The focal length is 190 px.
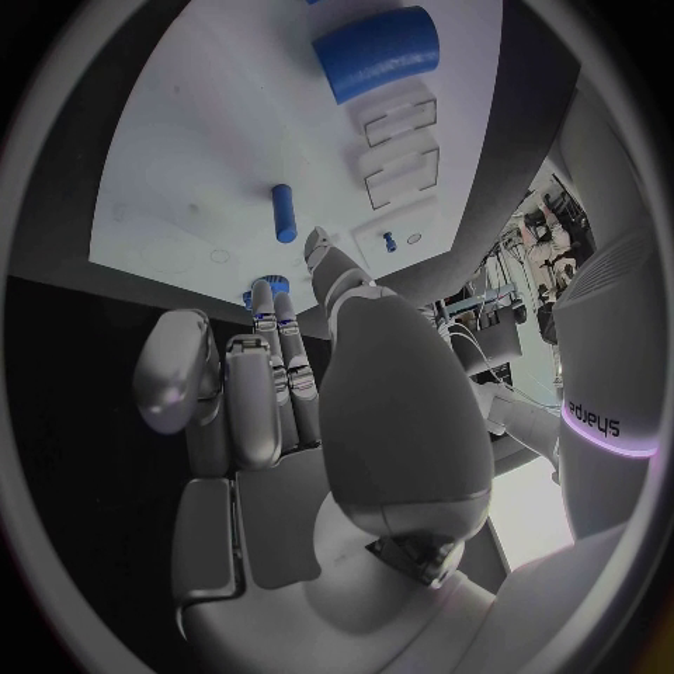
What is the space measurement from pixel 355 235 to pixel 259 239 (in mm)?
117

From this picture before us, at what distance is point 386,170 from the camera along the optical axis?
128 millimetres

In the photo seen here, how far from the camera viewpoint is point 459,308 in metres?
1.23

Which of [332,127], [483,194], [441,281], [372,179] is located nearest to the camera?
[332,127]

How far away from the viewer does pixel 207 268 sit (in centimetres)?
19.8

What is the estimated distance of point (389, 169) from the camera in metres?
0.13

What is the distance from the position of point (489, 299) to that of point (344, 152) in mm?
1646

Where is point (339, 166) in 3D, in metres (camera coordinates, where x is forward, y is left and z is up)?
(0.136, -0.006, 0.115)

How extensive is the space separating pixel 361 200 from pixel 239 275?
175 millimetres

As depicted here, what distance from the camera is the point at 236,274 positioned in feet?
0.75

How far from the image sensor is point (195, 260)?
6.98 inches

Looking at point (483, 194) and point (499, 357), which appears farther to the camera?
point (499, 357)

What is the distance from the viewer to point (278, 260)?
0.23m

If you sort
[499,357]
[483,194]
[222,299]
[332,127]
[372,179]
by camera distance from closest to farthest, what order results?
[332,127] → [372,179] → [483,194] → [222,299] → [499,357]

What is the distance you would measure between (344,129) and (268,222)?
103mm

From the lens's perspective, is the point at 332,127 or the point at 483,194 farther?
the point at 483,194

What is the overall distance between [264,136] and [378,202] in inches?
4.27

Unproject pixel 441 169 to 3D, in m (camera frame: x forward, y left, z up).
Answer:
(0.146, -0.113, 0.138)

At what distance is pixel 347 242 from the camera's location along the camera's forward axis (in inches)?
9.24

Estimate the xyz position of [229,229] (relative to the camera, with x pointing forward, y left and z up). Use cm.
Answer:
(16.1, 10.3, 8.5)

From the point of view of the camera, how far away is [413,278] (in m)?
0.42

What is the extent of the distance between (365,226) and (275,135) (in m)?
0.14

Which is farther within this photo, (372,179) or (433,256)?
(433,256)
